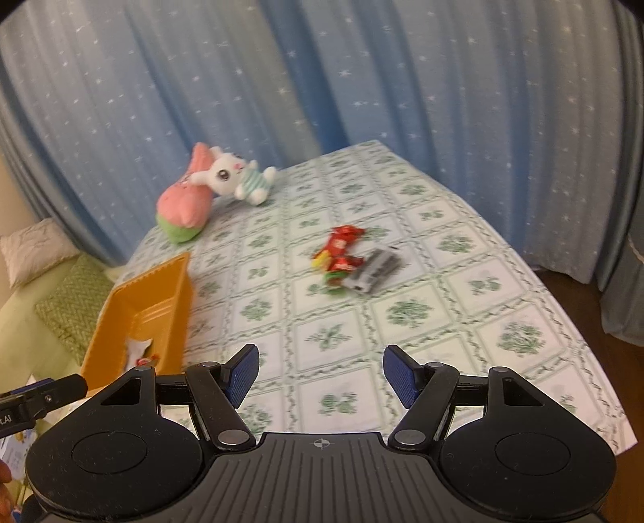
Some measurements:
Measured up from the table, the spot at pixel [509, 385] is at nineteen centimetres.
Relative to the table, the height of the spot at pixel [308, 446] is twenty-two centimetres.
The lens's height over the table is twenty-eight centimetres.
